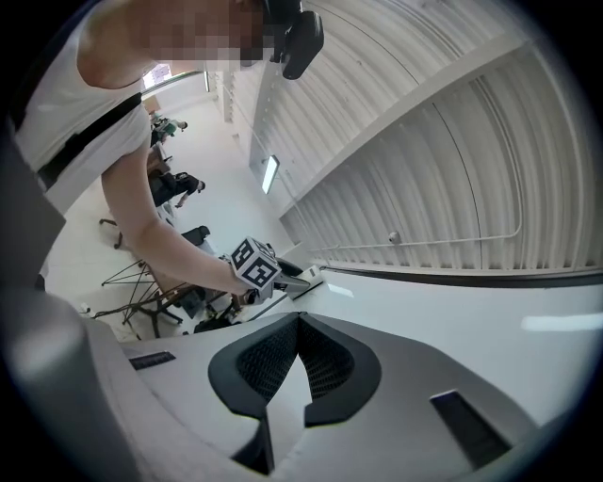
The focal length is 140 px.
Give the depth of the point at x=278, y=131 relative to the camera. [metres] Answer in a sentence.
Looking through the camera, the point at x=278, y=131 is about 2.20 m away.
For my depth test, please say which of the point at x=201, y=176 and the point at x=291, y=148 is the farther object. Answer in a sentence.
Comparing how far the point at x=201, y=176 and the point at x=291, y=148 are from the camera, the farther is the point at x=201, y=176.
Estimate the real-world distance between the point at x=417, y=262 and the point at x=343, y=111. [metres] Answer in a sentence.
The Euclidean distance from the point at x=417, y=262 to the point at x=343, y=111 measures 1.85 m.
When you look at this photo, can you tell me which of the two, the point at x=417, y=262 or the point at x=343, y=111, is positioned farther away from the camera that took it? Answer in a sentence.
Between the point at x=343, y=111 and the point at x=417, y=262, the one that lies farther from the camera is the point at x=417, y=262.
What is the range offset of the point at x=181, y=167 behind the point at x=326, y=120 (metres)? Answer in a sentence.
The difference in camera distance, the point at x=181, y=167 minus the point at x=326, y=120, is 1.49 m.
